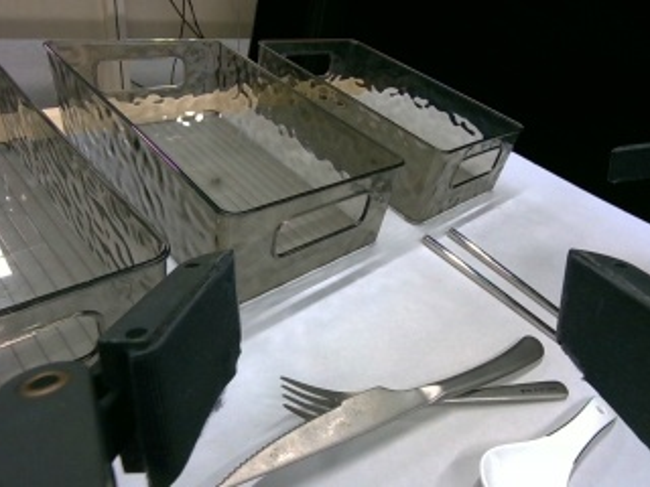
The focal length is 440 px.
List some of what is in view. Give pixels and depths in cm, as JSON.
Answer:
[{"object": "knife", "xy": [372, 412], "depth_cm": 22.6}]

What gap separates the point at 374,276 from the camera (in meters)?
0.332

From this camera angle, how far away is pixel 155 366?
0.065 meters

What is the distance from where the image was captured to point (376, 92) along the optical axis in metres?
0.570

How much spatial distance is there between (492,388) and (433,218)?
186mm

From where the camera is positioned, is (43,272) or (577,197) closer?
(43,272)

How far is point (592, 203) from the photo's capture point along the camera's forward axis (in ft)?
1.685

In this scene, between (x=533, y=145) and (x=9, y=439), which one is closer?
(x=9, y=439)

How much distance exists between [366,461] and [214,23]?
4.347ft

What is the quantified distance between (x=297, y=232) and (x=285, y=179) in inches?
3.24

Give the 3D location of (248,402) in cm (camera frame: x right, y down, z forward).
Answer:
(-4.0, 8.4, 23.7)

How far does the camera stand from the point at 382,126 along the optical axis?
386 mm

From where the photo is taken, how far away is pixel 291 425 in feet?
0.759

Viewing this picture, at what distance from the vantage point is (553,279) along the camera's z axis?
374 mm

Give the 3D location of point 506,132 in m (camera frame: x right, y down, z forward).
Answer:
(0.192, -0.117, 0.449)

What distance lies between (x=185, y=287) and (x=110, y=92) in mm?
406

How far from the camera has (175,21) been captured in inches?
47.50

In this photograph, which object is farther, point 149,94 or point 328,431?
point 149,94
